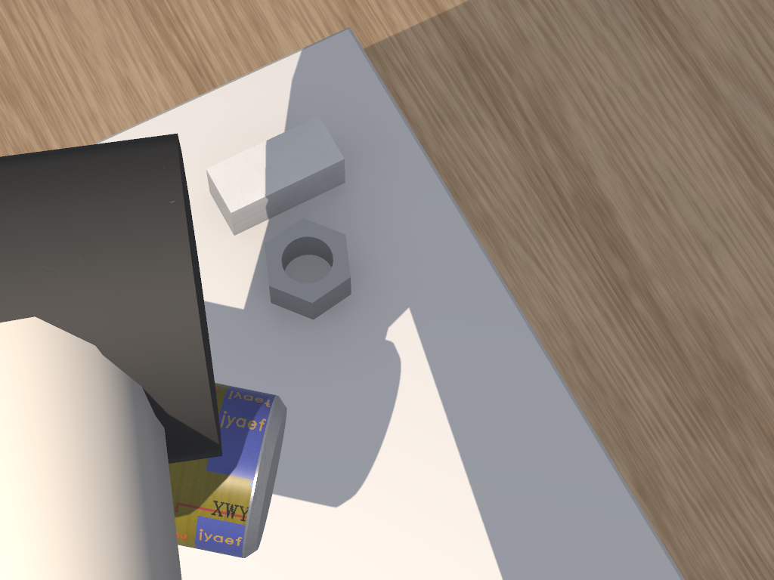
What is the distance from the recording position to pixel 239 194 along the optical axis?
102.9 cm

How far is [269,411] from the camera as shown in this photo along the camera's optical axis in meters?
0.848

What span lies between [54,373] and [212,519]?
12.04 inches

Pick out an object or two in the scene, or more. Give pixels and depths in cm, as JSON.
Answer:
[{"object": "block", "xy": [276, 175], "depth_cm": 103.3}]

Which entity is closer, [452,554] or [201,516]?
[201,516]

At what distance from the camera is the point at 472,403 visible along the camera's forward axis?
1.014 m

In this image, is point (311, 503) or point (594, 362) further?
point (594, 362)

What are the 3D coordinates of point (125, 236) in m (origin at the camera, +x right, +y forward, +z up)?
(-0.067, 0.556, 0.014)

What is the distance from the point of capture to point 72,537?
1.676ft

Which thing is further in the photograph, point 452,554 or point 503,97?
point 503,97

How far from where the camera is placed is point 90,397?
54.1cm

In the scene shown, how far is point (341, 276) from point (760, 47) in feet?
3.411

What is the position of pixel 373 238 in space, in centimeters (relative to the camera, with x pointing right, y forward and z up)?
(-0.7, 104.8, 2.5)

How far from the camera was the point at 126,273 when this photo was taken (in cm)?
55.2

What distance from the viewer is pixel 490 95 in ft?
6.392

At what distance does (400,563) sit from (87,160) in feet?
1.463

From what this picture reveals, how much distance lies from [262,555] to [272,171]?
0.603 ft

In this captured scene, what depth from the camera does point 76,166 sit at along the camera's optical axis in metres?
0.572
